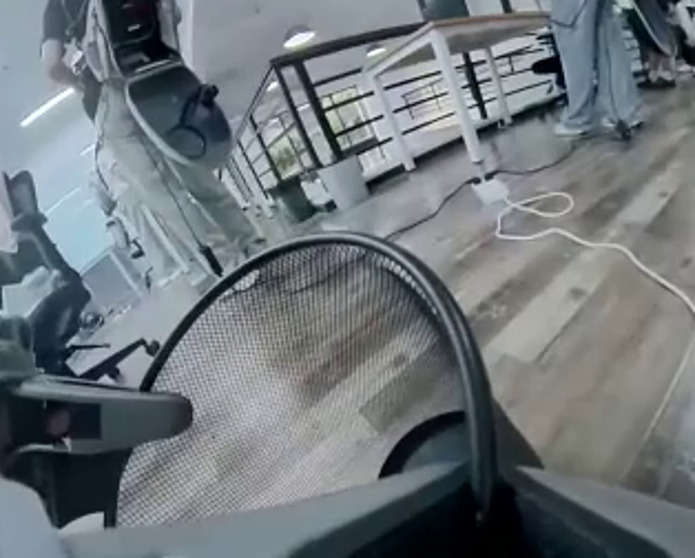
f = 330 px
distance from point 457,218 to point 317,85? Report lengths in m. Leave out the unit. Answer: 1.624
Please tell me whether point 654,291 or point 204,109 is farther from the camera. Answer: point 204,109
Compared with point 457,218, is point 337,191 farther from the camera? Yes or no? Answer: yes
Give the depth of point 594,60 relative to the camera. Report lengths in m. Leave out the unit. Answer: 1.140
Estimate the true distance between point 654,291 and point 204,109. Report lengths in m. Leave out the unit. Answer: 1.574
